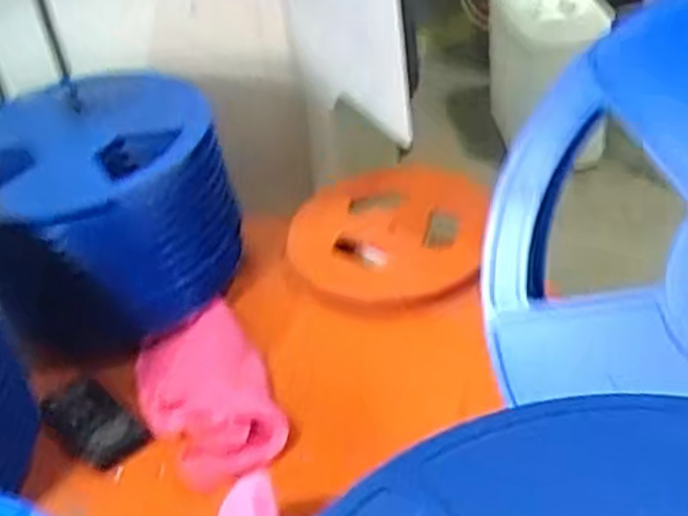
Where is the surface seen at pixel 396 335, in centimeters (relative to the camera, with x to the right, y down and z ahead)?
(6.2, 9.0, 106.8)

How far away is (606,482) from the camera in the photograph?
1.047ft

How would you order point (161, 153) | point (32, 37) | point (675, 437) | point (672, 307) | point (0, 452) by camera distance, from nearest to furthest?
point (675, 437), point (672, 307), point (0, 452), point (161, 153), point (32, 37)

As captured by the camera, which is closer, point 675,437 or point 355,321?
point 675,437

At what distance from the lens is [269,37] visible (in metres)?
1.34

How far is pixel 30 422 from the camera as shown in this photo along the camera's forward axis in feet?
3.15

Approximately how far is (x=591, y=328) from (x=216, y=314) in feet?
2.08

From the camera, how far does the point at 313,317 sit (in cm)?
106.8

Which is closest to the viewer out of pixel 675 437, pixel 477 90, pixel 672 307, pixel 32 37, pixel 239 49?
pixel 675 437

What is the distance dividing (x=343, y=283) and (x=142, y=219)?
0.24 m

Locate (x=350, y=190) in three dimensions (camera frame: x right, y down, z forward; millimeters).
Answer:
(8, -91, 1233)

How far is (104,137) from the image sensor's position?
1.05m

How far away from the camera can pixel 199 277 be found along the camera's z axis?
3.613ft

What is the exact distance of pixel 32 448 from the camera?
0.95 m

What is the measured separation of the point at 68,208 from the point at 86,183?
0.153 feet

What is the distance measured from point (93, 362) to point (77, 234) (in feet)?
0.64

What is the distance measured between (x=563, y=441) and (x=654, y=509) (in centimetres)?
3.9

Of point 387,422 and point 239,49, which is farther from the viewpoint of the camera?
point 239,49

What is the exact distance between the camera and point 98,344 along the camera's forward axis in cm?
108.7

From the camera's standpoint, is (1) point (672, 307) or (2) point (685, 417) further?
(1) point (672, 307)

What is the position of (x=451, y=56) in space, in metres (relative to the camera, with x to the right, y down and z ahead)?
(0.257, -0.483, 2.182)

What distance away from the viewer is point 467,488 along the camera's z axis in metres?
0.31

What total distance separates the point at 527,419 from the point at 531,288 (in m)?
0.22
